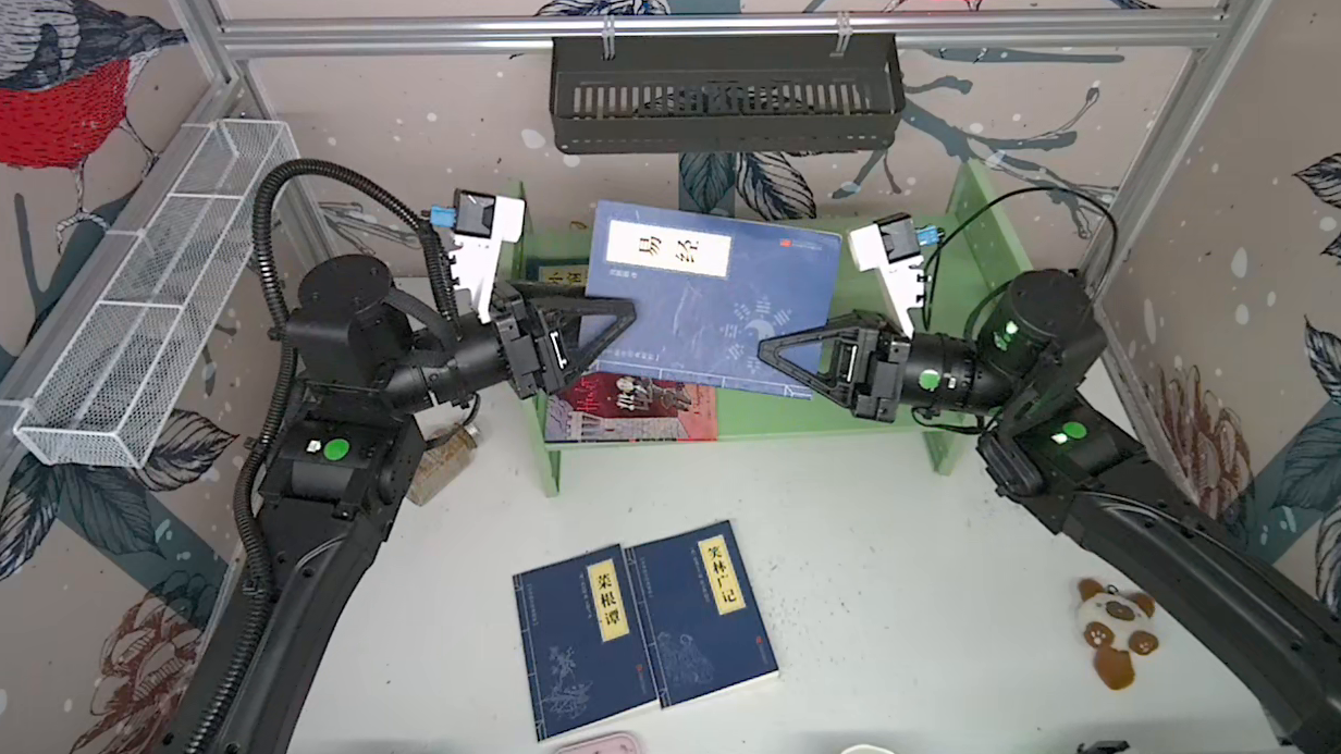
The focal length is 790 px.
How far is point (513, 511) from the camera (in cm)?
98.5
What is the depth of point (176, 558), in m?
0.891
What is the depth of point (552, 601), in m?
0.894
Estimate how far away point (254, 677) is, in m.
0.421
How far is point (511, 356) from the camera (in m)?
0.547
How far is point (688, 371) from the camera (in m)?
0.609
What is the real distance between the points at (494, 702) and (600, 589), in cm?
15.8
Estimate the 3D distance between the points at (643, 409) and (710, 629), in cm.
25.5
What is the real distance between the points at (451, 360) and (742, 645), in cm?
49.1
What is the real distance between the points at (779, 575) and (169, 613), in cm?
68.2
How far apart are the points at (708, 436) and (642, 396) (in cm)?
9.3
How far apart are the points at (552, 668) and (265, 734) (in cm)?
46.5
